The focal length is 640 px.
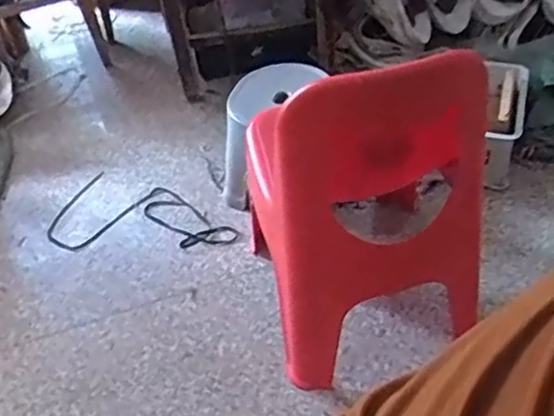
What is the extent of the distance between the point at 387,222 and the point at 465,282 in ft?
1.262

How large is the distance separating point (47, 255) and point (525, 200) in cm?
103.5

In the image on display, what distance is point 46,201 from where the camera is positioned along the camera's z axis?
4.935ft

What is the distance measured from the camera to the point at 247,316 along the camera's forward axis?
121.4 cm

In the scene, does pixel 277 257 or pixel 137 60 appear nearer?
pixel 277 257

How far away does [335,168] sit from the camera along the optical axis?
898mm

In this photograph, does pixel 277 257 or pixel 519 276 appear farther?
pixel 519 276

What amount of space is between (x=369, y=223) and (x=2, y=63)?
1.112 metres

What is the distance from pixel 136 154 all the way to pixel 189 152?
0.456 ft

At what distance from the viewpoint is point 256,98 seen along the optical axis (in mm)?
1406

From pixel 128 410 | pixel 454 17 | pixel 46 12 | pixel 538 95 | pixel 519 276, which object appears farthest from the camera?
pixel 46 12

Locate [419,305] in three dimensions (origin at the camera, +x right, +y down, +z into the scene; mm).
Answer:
(274, 188, 1217)

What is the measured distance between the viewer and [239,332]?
1190 mm

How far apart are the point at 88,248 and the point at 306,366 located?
588 mm

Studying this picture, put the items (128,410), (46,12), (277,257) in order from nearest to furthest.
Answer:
(277,257), (128,410), (46,12)

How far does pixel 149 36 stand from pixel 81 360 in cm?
118.6

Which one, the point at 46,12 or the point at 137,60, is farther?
the point at 46,12

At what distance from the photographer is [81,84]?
1.942 metres

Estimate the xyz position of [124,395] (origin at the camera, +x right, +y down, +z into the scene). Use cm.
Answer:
(-26.6, 32.6, 111.9)

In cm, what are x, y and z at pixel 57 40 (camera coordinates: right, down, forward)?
(-71.7, -54.9, 211.1)

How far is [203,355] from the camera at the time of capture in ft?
3.798

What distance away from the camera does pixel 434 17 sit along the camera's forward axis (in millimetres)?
1586

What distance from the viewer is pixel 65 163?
1.610m
